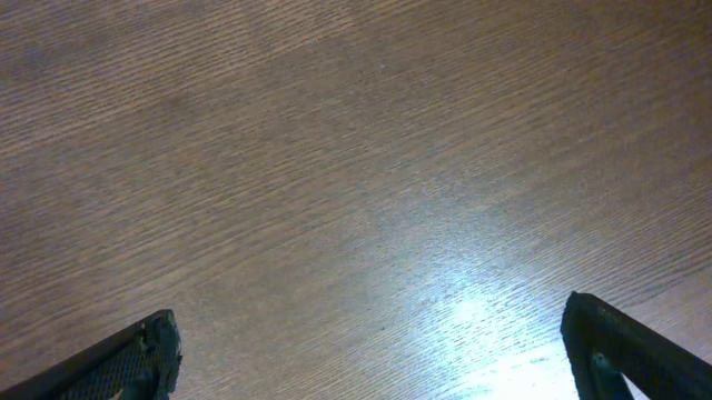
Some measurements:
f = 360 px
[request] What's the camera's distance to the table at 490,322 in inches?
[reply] 10.2
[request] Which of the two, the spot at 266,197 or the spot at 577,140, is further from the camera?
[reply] spot at 577,140
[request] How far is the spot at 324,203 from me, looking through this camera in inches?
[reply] 8.9
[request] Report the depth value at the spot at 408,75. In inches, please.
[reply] 8.9
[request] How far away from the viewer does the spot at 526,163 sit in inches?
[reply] 9.9
